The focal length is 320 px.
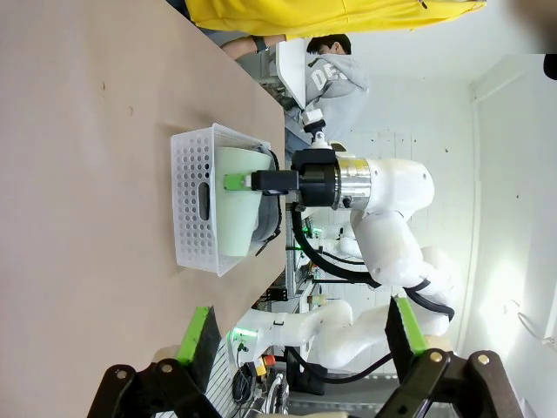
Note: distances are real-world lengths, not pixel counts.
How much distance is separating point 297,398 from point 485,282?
91.91 inches

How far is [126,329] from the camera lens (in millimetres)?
334

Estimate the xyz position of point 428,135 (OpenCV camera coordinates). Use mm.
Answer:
(1696, -885, 3226)

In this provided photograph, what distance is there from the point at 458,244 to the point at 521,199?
114.1 cm

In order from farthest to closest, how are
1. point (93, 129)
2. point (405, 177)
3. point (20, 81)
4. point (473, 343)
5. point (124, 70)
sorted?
point (473, 343) → point (405, 177) → point (124, 70) → point (93, 129) → point (20, 81)

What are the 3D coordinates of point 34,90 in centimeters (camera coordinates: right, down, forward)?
(-21.5, -10.9, 20.3)

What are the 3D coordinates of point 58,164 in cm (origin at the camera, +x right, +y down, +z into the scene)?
(-20.6, -4.6, 24.3)

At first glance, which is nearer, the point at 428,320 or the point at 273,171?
the point at 273,171

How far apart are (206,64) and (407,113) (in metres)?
3.30

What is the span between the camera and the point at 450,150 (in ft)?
10.35

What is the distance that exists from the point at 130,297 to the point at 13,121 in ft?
0.80

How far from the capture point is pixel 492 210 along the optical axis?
272.7 cm

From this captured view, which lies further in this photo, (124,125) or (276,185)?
(276,185)

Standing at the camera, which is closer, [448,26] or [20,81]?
[20,81]

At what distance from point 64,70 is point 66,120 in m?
0.05

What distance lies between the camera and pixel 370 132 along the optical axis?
343.7cm

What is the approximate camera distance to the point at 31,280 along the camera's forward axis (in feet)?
0.69

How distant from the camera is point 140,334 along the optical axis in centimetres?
36.1

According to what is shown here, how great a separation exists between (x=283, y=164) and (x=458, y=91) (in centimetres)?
309.3

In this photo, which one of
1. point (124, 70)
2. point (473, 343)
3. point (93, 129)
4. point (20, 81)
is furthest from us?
point (473, 343)

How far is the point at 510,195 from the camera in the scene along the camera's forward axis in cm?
235.2

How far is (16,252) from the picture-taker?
0.20 m

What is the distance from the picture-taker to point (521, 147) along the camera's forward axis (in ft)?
6.89
